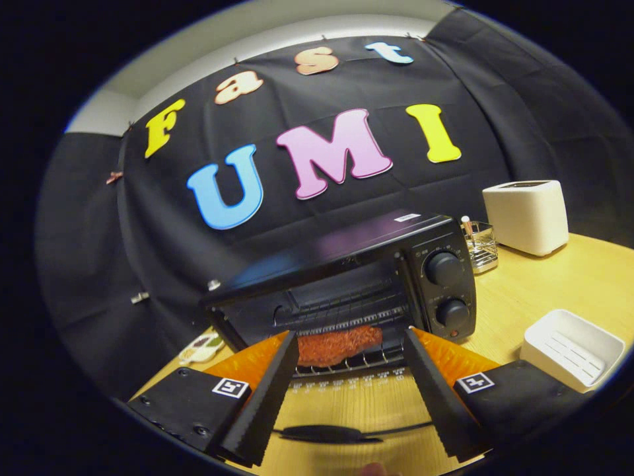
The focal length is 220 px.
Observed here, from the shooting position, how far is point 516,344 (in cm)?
14.4

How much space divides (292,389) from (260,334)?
0.363ft

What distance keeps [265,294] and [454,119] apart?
0.959 metres

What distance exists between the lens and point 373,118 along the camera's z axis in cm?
66.7

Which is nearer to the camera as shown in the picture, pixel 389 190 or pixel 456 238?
pixel 456 238

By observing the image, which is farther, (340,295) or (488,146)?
(488,146)

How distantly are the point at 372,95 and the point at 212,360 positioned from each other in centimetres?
109.8

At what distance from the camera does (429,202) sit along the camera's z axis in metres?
0.675

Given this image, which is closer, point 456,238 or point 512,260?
point 456,238

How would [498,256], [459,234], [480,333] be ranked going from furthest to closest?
[498,256], [480,333], [459,234]

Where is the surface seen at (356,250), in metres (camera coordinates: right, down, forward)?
(0.036, 0.013, 0.196)

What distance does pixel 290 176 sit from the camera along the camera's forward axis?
72.4cm

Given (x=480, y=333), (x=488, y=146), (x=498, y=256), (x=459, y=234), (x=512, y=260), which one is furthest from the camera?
(x=488, y=146)

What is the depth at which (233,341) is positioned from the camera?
248mm

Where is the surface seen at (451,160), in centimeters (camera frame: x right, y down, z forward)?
(49.0, -34.5, 64.9)

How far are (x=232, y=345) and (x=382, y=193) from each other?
654 mm

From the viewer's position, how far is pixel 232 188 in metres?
0.751

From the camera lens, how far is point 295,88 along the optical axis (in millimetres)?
688

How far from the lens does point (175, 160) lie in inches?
30.11

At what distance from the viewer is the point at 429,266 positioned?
0.577ft

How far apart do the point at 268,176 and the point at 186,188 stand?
379 millimetres

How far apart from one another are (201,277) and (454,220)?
0.887 m

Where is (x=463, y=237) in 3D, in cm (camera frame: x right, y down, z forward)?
(13.5, -0.2, 16.9)
